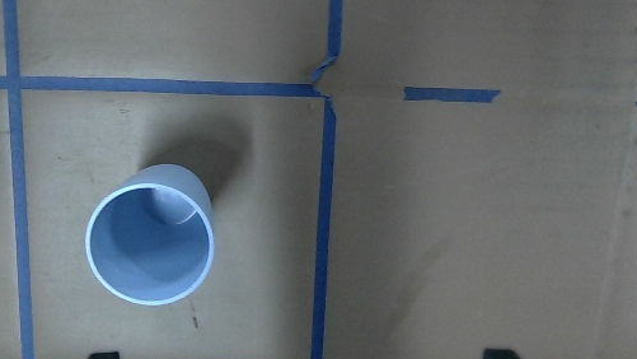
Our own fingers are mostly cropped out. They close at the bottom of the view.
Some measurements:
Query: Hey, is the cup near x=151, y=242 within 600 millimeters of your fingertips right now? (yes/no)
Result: Yes.
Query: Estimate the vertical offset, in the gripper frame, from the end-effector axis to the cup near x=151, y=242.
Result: Down: 44 millimeters.
